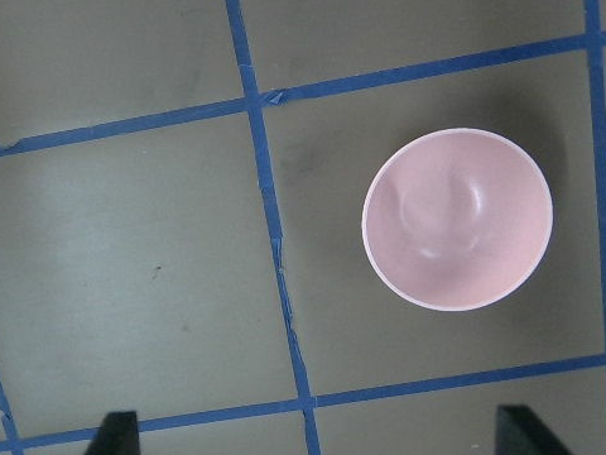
The surface at (224, 132) has a depth from the camera of 413 millimeters.
In camera coordinates, the surface at (304, 201) has a depth of 428 millimeters.
The surface at (168, 177) appears at a camera distance of 421 millimeters.
Between the surface at (515, 120) and the surface at (373, 28), the distance is 119 millimeters.
By my estimate, the surface at (237, 78) is 405 millimeters from the camera.
The surface at (205, 154) sits 417 millimeters from the camera.
The surface at (515, 120) is at a depth of 417 millimeters.
The distance of the surface at (168, 177) from the surface at (304, 201) is about 101 millimeters.
